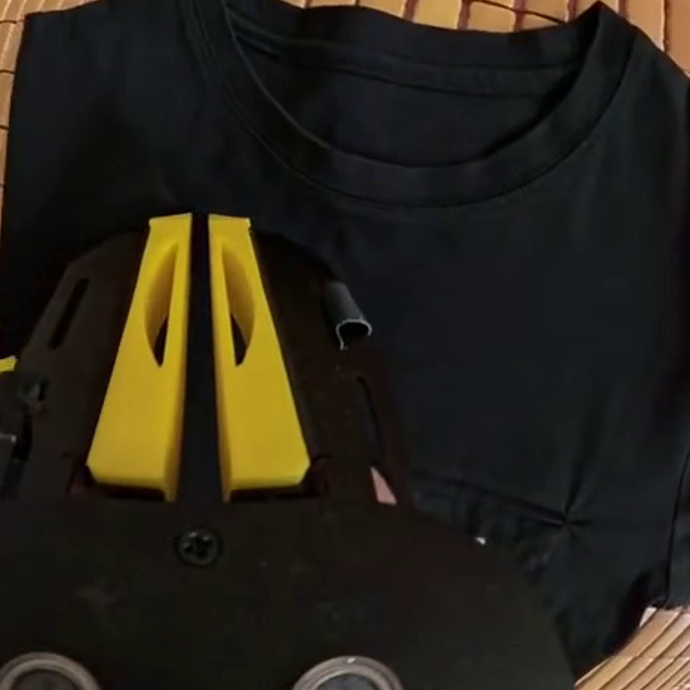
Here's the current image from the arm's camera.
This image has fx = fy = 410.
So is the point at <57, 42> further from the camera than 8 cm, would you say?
Yep
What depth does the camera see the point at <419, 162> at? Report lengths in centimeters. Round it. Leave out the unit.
18
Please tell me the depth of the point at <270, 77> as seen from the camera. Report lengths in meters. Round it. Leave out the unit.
0.17
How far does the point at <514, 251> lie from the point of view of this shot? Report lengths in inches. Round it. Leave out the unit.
7
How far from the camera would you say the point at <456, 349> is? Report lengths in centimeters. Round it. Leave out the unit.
19
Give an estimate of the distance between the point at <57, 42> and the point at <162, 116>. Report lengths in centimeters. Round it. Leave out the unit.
12
